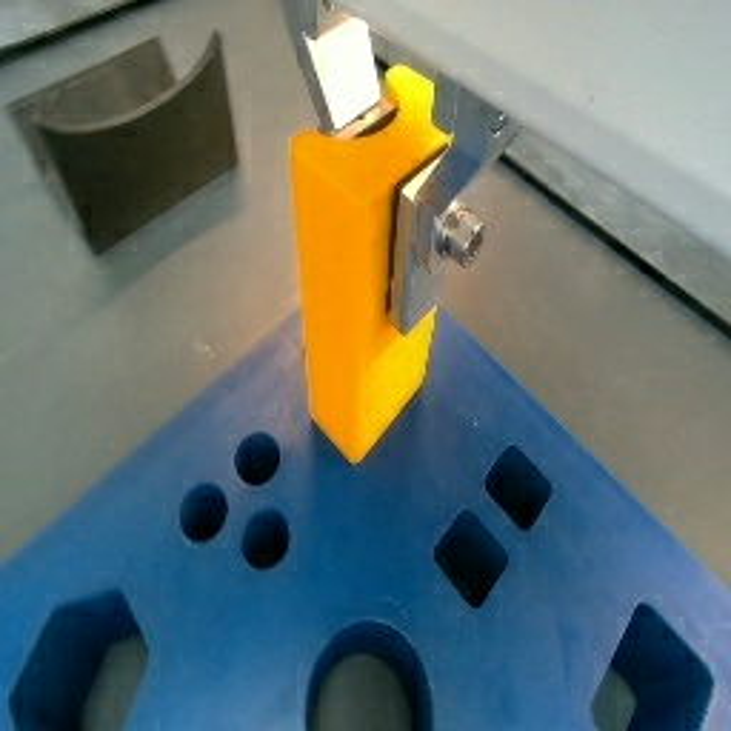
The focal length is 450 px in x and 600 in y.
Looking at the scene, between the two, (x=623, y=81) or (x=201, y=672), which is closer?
(x=623, y=81)

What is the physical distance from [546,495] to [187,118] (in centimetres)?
28.4

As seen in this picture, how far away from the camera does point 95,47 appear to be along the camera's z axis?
42.0 centimetres

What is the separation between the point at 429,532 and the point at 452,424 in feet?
0.131

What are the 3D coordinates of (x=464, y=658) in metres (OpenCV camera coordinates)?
(0.038, 0.077, 0.157)

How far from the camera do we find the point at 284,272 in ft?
0.996

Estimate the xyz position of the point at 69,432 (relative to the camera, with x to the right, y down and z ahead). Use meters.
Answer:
(-0.158, 0.026, 0.244)

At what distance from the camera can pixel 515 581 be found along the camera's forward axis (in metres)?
0.170

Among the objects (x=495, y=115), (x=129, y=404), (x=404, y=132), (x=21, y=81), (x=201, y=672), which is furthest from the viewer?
(x=21, y=81)

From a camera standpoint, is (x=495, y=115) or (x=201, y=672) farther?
(x=201, y=672)

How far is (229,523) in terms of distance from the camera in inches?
6.88

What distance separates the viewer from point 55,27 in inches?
16.32

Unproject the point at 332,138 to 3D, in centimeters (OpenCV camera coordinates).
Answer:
(-0.7, -4.7, 12.0)

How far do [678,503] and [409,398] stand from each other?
6.43 inches

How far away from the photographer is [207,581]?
16.5 cm

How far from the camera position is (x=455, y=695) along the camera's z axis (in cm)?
15.2

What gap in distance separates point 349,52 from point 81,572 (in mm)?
162

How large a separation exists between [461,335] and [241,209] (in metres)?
0.190

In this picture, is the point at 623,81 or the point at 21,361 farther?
the point at 21,361

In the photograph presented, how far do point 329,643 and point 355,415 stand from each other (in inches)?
2.44

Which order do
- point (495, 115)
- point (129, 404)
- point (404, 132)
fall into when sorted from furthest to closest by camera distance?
point (129, 404)
point (404, 132)
point (495, 115)

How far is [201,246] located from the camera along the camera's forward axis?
311mm

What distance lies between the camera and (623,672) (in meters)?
0.199
